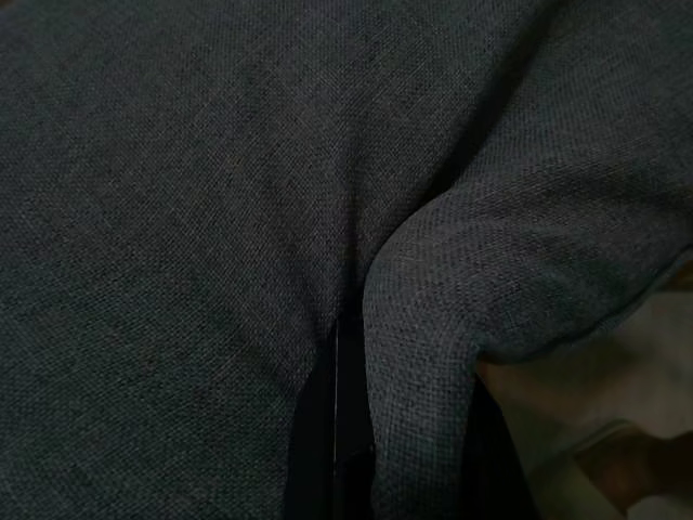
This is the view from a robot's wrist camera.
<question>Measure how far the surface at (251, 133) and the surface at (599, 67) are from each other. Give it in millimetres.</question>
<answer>The Euclidean distance from the surface at (251, 133) to the surface at (599, 67) measures 79 mm.</answer>
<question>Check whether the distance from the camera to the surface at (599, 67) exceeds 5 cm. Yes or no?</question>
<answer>Yes.</answer>
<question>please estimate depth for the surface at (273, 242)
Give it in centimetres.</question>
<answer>Along the camera's viewing axis, the surface at (273, 242) is 9.4 cm out.</answer>
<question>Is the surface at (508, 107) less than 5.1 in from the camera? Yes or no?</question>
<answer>Yes.</answer>
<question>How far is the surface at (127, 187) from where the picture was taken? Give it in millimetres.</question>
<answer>The depth of the surface at (127, 187) is 93 mm.</answer>
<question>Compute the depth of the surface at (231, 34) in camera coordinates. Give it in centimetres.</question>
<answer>In this image, the depth of the surface at (231, 34) is roughly 10.1 cm.</answer>
